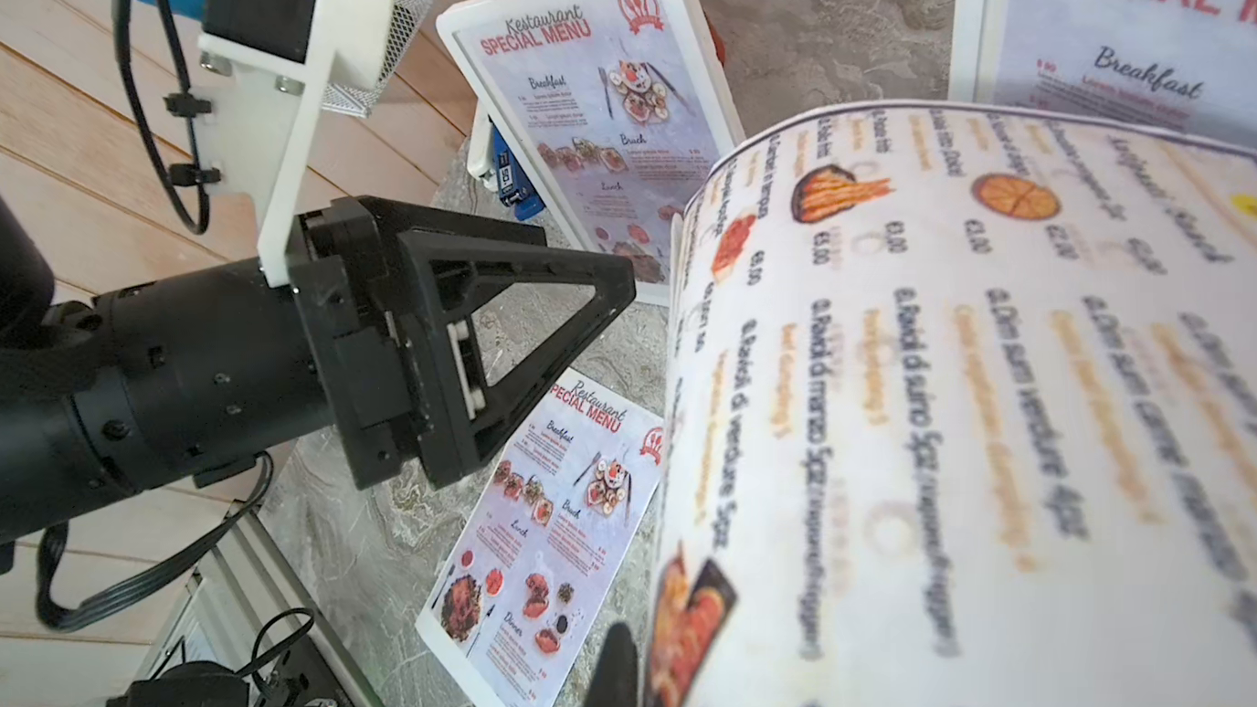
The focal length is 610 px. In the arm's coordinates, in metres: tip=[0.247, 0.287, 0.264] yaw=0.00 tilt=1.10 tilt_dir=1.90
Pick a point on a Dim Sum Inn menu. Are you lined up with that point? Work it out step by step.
Dim Sum Inn menu: at (1041, 430)
Going straight down, the gripper lands at: (951, 691)
Error right in the picture ≈ 0.059 m
Error up in the picture ≈ 0.024 m
Picture right, in the arm's axes = (cos(yaw), sin(yaw)) = (cos(0.00), sin(0.00)) = (1.000, 0.000)
Picture up, in the arm's axes = (-sin(yaw), cos(yaw)) = (0.000, 1.000)
Move = error right × picture right + error up × picture up = 0.059 × (1.000, 0.000) + 0.024 × (0.000, 1.000) = (0.059, 0.024) m
Goal = tip + move = (0.247, 0.287) + (0.059, 0.024) = (0.306, 0.311) m
Distance to move = √(0.059² + 0.024²) = 0.064 m
Lined up (within 0.02 m)? 0.064 ≥ 0.02, so no
